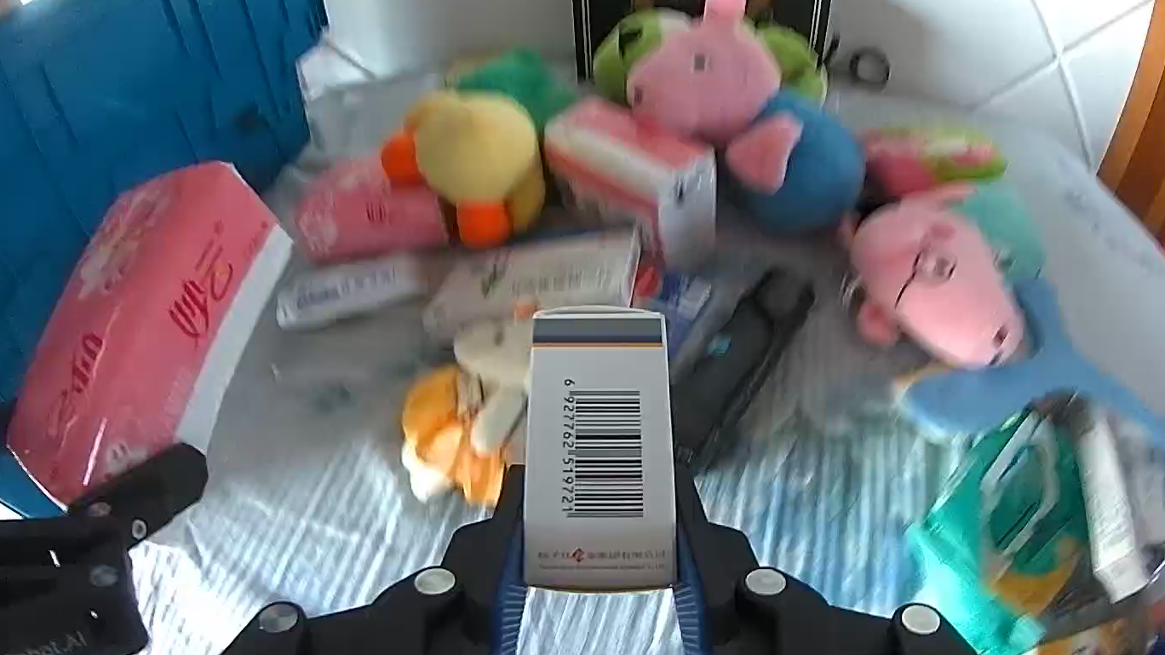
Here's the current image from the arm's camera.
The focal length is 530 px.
**Question:** What's the small white medicine box near [600, 447]'s width?
**Answer:** 3.0 cm

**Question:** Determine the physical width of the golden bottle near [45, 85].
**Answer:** golden bottle not found

**Question:** Where in the image can you see a yellow duck plush?
**Answer:** [477, 166]

